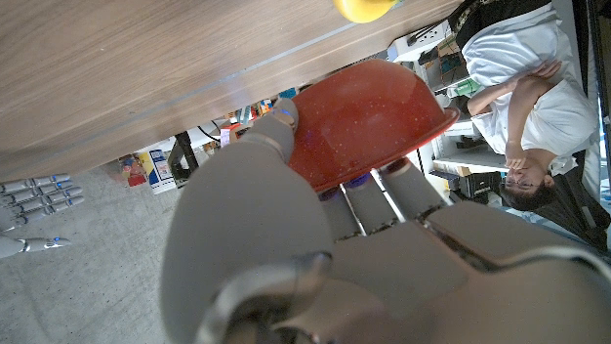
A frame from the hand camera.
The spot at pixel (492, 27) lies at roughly 111.3 cm from the camera.
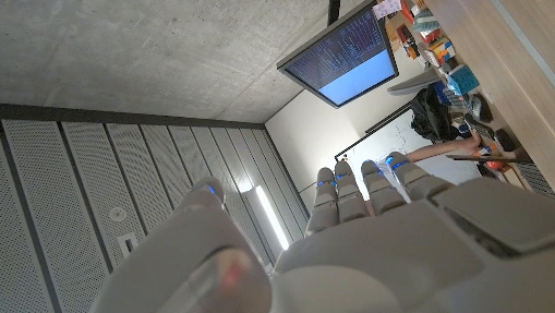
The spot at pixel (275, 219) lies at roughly 201.0 cm from the camera.
